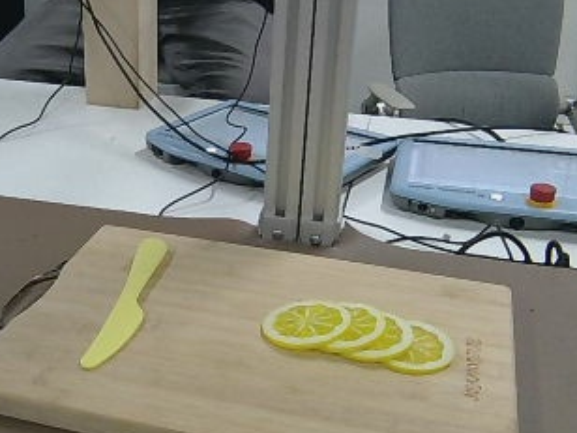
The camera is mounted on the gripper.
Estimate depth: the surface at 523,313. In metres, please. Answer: About 0.66 metres.
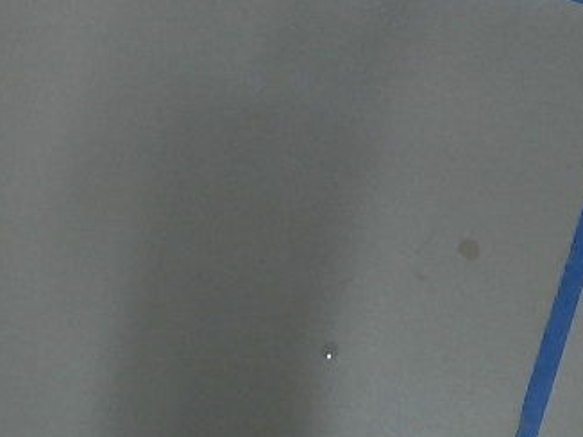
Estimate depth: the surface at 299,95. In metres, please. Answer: About 0.36 metres.
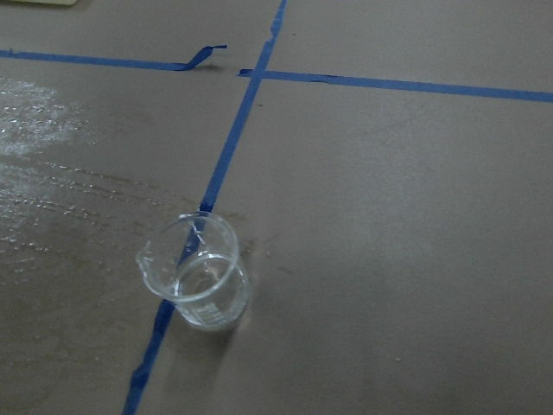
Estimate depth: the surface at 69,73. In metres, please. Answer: About 0.38 metres.
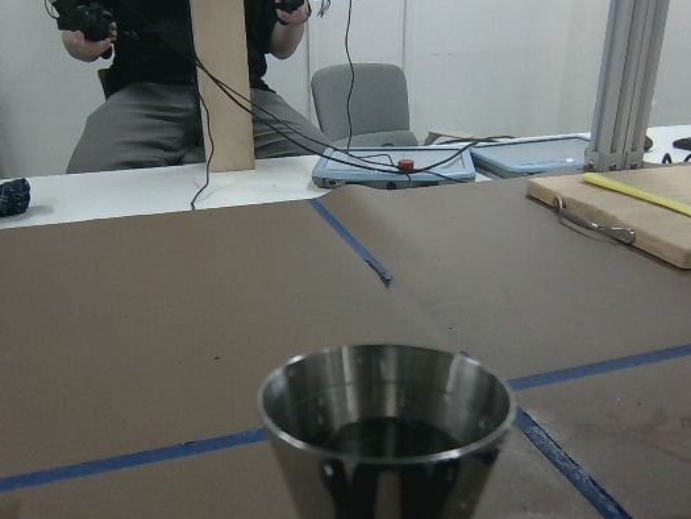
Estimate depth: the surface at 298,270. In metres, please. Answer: About 0.51 metres.
